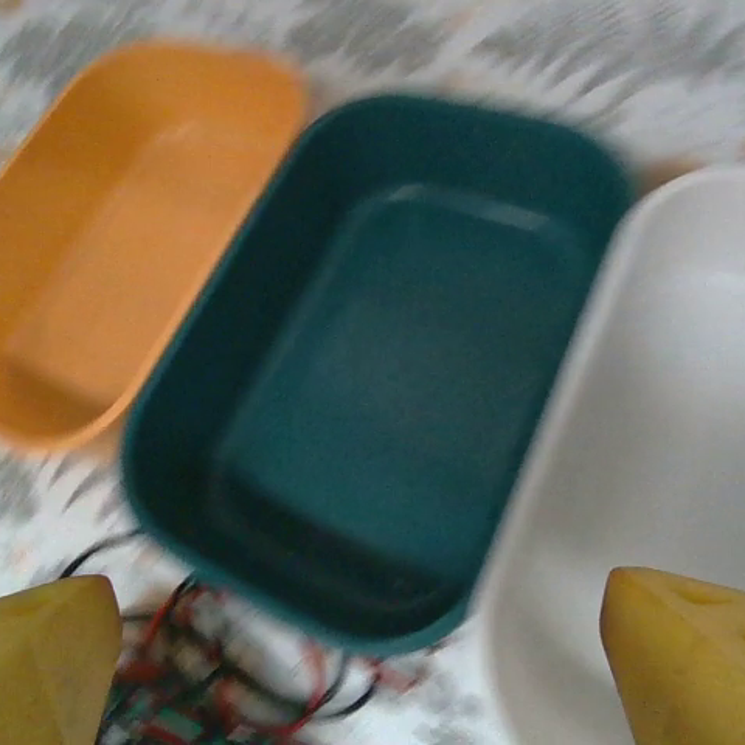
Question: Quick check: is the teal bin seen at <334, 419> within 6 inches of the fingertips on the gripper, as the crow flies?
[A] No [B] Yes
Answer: A

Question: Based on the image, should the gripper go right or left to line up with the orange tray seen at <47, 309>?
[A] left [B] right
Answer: A

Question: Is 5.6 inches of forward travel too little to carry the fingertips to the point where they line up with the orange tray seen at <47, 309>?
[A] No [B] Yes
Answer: B

